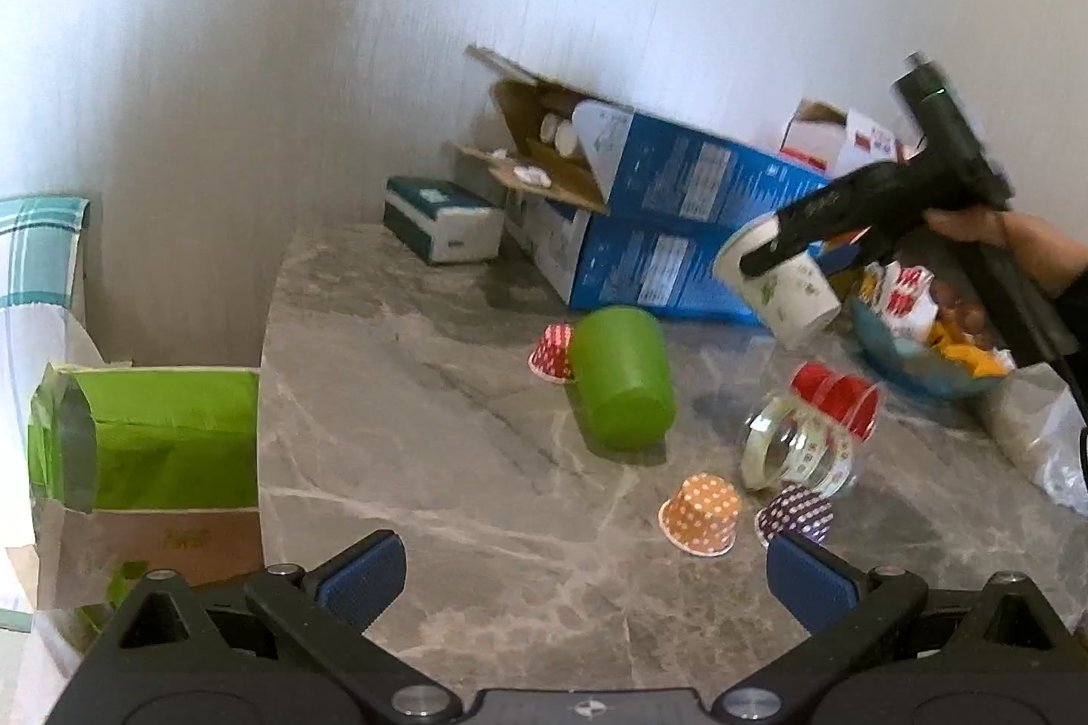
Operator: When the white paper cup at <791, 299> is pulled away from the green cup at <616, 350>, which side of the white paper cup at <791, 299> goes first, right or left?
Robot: right
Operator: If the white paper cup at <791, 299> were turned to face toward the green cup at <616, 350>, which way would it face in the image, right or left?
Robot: left
